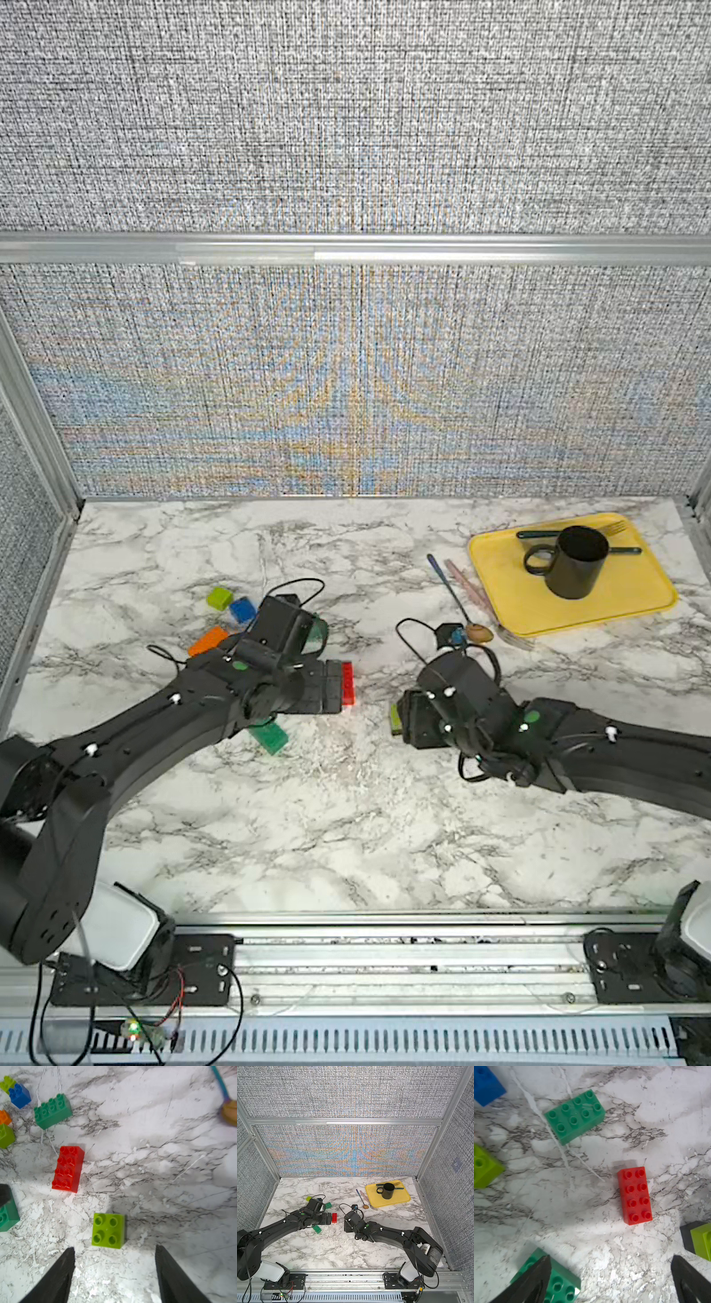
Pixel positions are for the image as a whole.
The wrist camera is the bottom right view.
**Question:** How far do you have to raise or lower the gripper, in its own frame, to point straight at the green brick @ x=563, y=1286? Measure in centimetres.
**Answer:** Moving 5.4 cm down aligns it.

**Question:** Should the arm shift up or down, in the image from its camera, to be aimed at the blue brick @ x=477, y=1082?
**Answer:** Nudge it up.

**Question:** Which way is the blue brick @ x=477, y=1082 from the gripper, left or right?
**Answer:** Left.

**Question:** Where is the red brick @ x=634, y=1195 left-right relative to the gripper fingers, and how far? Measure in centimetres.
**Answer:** 3.0 cm right to line up with the red brick @ x=634, y=1195.

